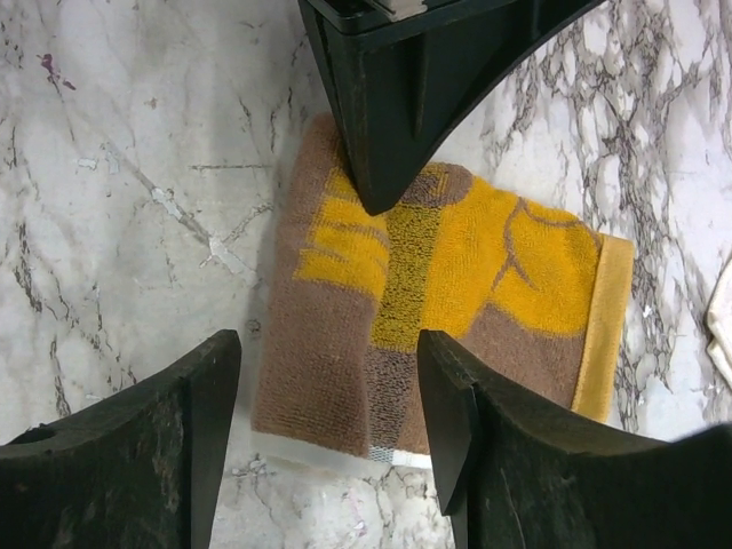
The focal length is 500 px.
How far must the arm move sideways so the gripper is aligned with the towel @ (482, 265) (inches)? Answer: Right 2.7 inches.
What's the camera's distance to the towel @ (482, 265) (inches)? Answer: Roughly 9.1 inches.
